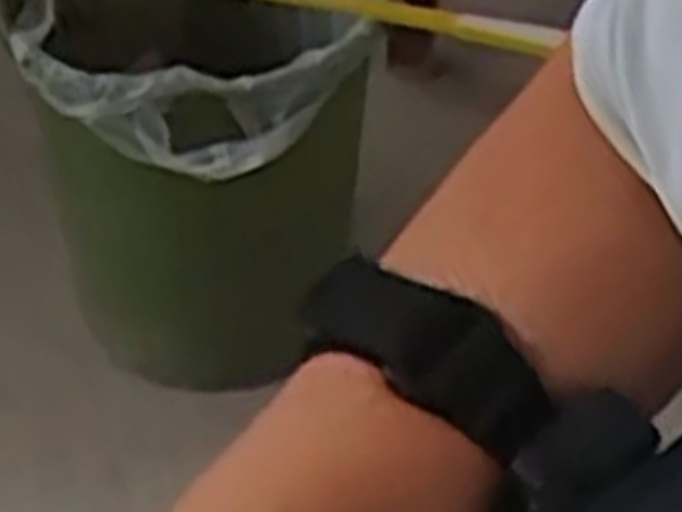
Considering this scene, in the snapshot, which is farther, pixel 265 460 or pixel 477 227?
pixel 477 227

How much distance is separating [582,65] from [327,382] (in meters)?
0.10

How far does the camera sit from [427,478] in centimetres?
30.6

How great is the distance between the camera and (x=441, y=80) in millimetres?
1476

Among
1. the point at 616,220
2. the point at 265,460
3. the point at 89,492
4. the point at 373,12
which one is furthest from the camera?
the point at 89,492

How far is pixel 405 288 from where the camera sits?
33.0 centimetres

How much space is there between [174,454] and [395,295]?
2.591 feet

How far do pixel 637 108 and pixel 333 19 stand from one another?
66.8 centimetres

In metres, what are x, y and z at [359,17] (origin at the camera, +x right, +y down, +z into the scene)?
(0.012, -0.152, 0.944)

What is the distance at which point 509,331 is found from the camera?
1.080ft

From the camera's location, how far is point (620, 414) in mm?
320

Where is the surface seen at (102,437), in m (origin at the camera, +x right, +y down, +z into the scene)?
(-0.177, 0.135, 1.090)

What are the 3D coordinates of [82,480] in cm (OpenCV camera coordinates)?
(-18.6, 16.2, 105.7)

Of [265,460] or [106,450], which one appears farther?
[106,450]

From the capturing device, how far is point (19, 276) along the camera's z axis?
1.52m

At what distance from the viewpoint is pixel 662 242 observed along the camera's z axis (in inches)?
13.42

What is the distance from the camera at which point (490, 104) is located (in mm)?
1539

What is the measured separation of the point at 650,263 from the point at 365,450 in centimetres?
8.3

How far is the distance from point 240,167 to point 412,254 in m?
0.60

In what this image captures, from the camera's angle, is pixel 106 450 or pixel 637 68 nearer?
pixel 637 68

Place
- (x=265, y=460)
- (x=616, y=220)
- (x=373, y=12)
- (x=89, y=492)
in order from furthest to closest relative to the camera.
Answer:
(x=89, y=492)
(x=373, y=12)
(x=616, y=220)
(x=265, y=460)

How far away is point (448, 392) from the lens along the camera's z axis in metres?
0.32

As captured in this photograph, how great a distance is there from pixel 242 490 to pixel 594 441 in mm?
75
